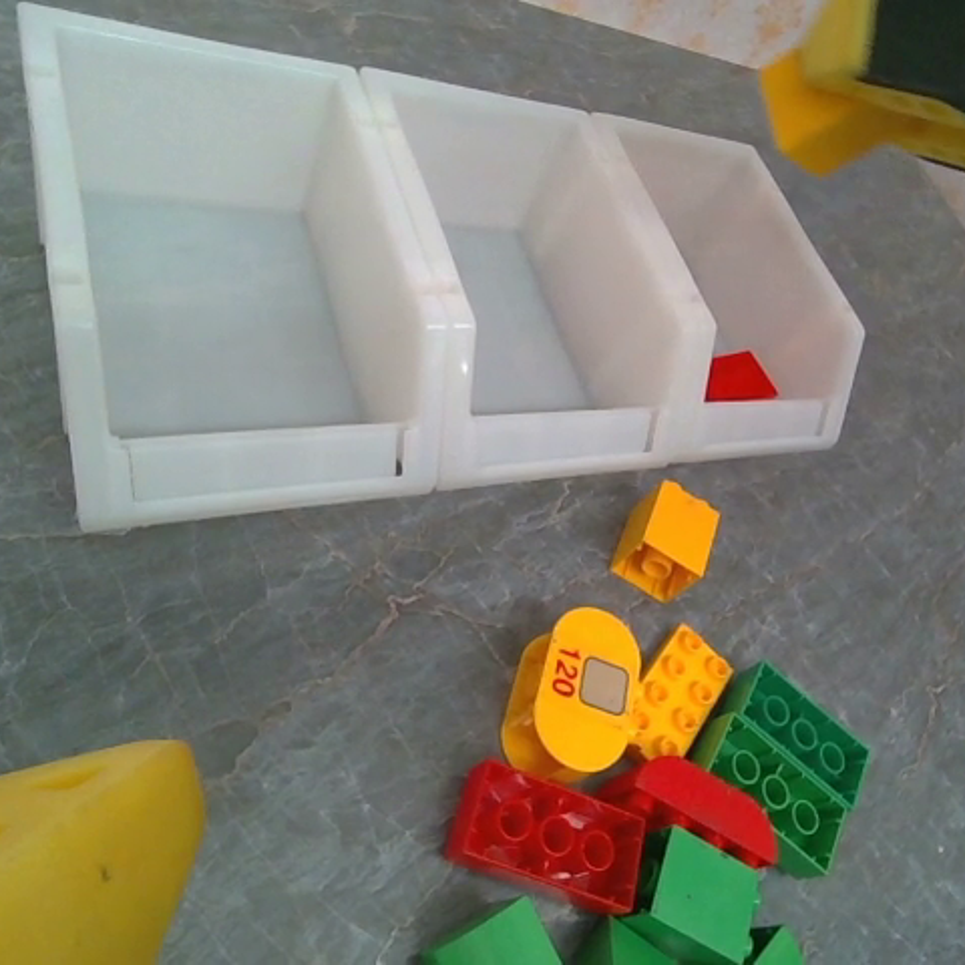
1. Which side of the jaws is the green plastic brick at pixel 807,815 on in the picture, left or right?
right
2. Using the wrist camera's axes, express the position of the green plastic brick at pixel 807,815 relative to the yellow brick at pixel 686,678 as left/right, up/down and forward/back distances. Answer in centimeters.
right by 4.7, down by 5.2, back by 1.8
